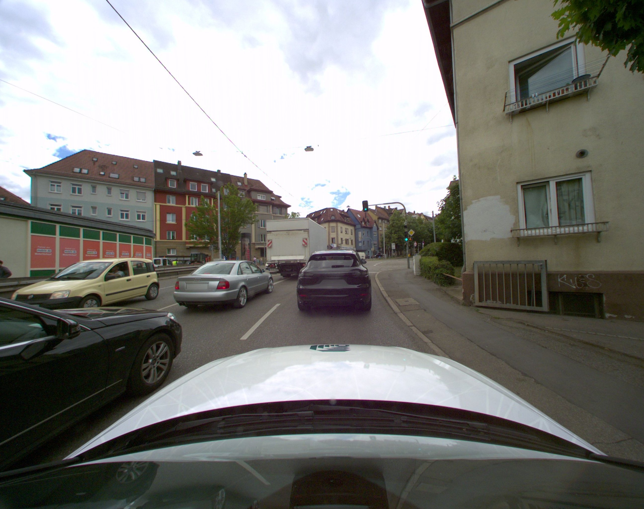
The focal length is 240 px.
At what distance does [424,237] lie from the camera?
68.0 m

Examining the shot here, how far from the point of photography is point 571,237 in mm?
5230

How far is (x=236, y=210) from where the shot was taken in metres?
28.0

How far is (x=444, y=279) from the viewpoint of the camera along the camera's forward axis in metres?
8.52

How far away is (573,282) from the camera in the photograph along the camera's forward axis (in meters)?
5.11

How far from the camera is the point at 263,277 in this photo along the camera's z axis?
8.80 m

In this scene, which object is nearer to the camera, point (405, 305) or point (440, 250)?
point (405, 305)

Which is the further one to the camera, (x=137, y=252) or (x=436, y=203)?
(x=137, y=252)

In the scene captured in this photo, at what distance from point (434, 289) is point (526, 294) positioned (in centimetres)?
287

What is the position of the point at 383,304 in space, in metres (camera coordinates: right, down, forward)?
(1.65, 1.46, 6.96)

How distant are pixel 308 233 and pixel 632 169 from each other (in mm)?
11242

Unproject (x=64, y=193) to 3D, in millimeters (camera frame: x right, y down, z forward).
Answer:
(-39383, -8813, 36260)

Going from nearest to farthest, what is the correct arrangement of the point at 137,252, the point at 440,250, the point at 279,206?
the point at 440,250 < the point at 137,252 < the point at 279,206

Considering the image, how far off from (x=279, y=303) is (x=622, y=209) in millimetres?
8155

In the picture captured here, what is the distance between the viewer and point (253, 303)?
7450 millimetres

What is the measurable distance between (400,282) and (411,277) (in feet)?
6.37

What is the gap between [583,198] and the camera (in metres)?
5.17

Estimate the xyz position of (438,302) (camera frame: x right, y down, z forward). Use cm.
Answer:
(307, 133, 660)

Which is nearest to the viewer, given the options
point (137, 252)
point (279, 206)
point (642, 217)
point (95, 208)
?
point (642, 217)

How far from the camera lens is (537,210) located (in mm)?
5692

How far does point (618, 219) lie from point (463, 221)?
272 cm

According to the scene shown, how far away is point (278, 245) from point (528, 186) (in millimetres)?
11084

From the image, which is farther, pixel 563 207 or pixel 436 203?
pixel 436 203
